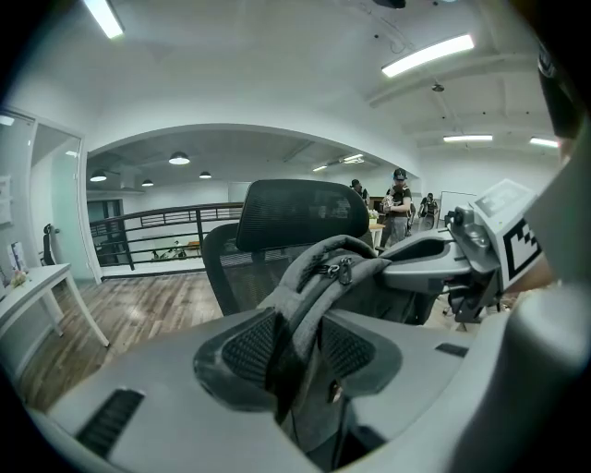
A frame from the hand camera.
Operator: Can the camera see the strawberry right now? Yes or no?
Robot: no
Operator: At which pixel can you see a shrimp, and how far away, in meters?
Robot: no shrimp visible
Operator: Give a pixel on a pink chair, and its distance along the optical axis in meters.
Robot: no pink chair visible
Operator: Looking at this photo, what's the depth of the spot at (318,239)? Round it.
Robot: approximately 0.4 meters
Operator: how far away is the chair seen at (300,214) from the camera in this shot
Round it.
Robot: approximately 0.3 meters
